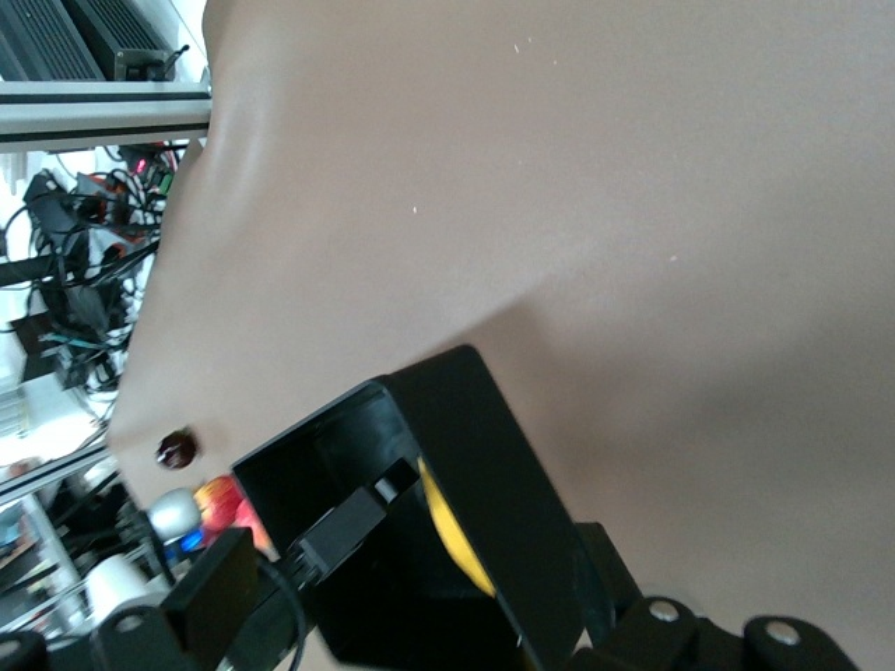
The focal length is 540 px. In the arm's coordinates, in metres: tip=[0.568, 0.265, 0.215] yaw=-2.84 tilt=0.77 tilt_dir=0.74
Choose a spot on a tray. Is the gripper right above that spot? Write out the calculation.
Tray: at (476, 421)
Where the gripper would land: (675, 323)
Offset right in the image ≈ -0.114 m
Offset up in the image ≈ -0.092 m
Image right, in the arm's axes = (cos(yaw), sin(yaw)) = (cos(-2.84), sin(-2.84)) = (-0.955, -0.297)
Image up, in the arm's axes = (-sin(yaw), cos(yaw)) = (0.297, -0.955)
Move = offset right × image right + offset up × image up = -0.114 × (-0.955, -0.297) + (-0.092) × (0.297, -0.955) = (0.082, 0.122) m
Target = tip + move = (0.568, 0.265) + (0.082, 0.122) = (0.650, 0.387) m
Distance to move = √(0.082² + 0.122²) = 0.147 m
Lined up (within 0.02 m)? 0.147 ≥ 0.02, so no
